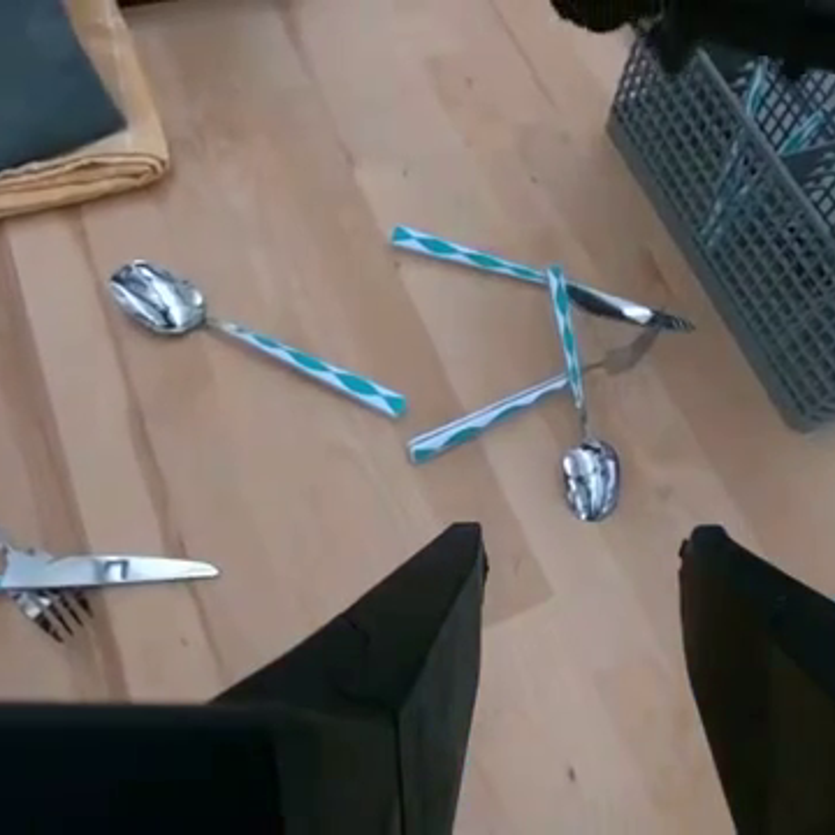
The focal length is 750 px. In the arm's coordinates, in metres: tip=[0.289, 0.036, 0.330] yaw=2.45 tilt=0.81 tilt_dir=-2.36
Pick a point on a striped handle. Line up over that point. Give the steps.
Striped handle: at (448, 437)
Spot straight below the gripper: (469, 716)
Gap right in the image ≈ -0.018 m
Gap up in the image ≈ 0.164 m
Image right, in the arm's axes = (cos(yaw), sin(yaw)) = (cos(2.45), sin(2.45)) = (-0.770, 0.638)
Image up, in the arm's axes = (-sin(yaw), cos(yaw)) = (-0.638, -0.770)
Move = gap right × image right + gap up × image up = -0.018 × (-0.770, 0.638) + 0.164 × (-0.638, -0.770) = (-0.091, -0.138) m
Target = tip + move = (0.289, 0.036) + (-0.091, -0.138) = (0.198, -0.102) m
Distance to move = √((-0.091)² + (-0.138)²) = 0.165 m
Lined up to begin with (within 0.02 m)? 0.165 ≥ 0.02, so no
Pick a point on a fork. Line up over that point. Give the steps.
Fork: at (52, 606)
Spot straight below the gripper: (469, 716)
Gap right in the image ≈ -0.230 m
Gap up in the image ≈ 0.051 m
Image right, in the arm's axes = (cos(yaw), sin(yaw)) = (cos(2.45), sin(2.45)) = (-0.770, 0.638)
Image up, in the arm's axes = (-sin(yaw), cos(yaw)) = (-0.638, -0.770)
Move = gap right × image right + gap up × image up = -0.230 × (-0.770, 0.638) + 0.051 × (-0.638, -0.770) = (0.145, -0.186) m
Target = tip + move = (0.289, 0.036) + (0.145, -0.186) = (0.434, -0.150) m
Distance to move = √(0.145² + (-0.186)²) = 0.236 m
Lined up to begin with (within 0.02 m)? 0.236 ≥ 0.02, so no
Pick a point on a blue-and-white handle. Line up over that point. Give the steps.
Blue-and-white handle: at (351, 383)
Spot straight below the gripper: (469, 716)
Gap right in the image ≈ -0.082 m
Gap up in the image ≈ 0.197 m
Image right, in the arm's axes = (cos(yaw), sin(yaw)) = (cos(2.45), sin(2.45)) = (-0.770, 0.638)
Image up, in the arm's axes = (-sin(yaw), cos(yaw)) = (-0.638, -0.770)
Move = gap right × image right + gap up × image up = -0.082 × (-0.770, 0.638) + 0.197 × (-0.638, -0.770) = (-0.063, -0.204) m
Target = tip + move = (0.289, 0.036) + (-0.063, -0.204) = (0.226, -0.168) m
Distance to move = √((-0.063)² + (-0.204)²) = 0.214 m
Lined up to begin with (within 0.02 m)? 0.214 ≥ 0.02, so no
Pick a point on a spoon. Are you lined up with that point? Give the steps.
Spoon: at (161, 298)
Spot straight below the gripper: (469, 716)
Gap right in the image ≈ -0.205 m
Gap up in the image ≈ 0.244 m
Image right, in the arm's axes = (cos(yaw), sin(yaw)) = (cos(2.45), sin(2.45)) = (-0.770, 0.638)
Image up, in the arm's axes = (-sin(yaw), cos(yaw)) = (-0.638, -0.770)
Move = gap right × image right + gap up × image up = -0.205 × (-0.770, 0.638) + 0.244 × (-0.638, -0.770) = (0.002, -0.319) m
Target = tip + move = (0.289, 0.036) + (0.002, -0.319) = (0.291, -0.283) m
Distance to move = √(0.002² + (-0.319)²) = 0.319 m
Lined up (within 0.02 m)? 0.319 ≥ 0.02, so no
